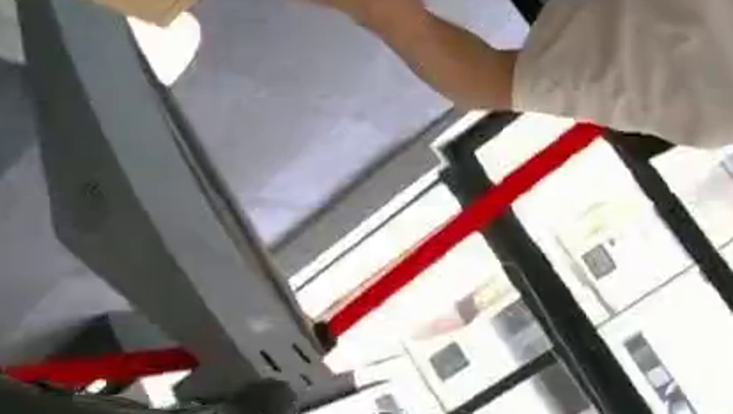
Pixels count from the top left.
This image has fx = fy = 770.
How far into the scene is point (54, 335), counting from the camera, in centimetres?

311.3 centimetres.

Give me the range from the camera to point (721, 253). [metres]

3.160 metres.

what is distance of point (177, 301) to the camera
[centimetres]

126.6 centimetres.

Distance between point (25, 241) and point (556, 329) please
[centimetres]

219.0 centimetres.

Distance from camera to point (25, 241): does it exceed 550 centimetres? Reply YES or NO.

NO.

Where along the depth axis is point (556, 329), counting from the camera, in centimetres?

336.9 centimetres.

